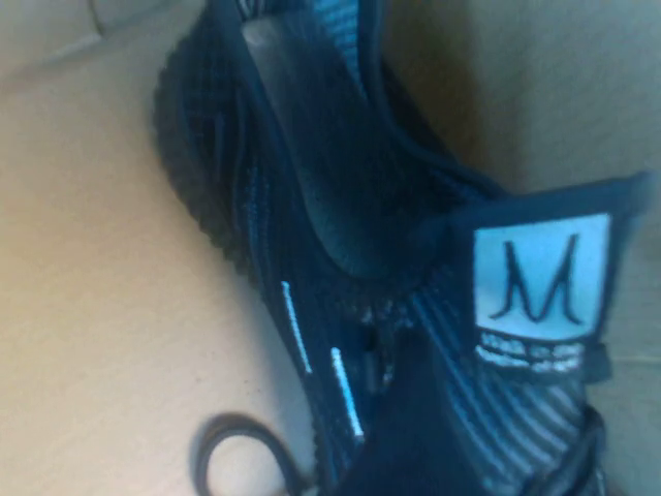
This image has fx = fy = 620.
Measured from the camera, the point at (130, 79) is 9 in away.
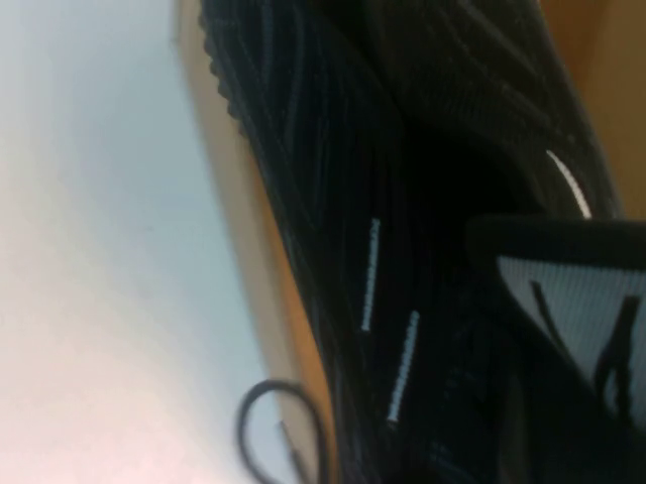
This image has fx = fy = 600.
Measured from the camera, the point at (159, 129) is 13 in away.
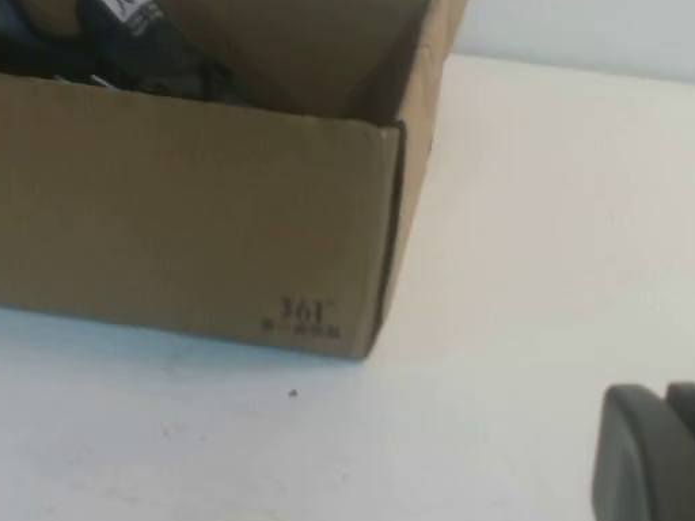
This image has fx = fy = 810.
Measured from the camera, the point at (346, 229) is 13 in away.
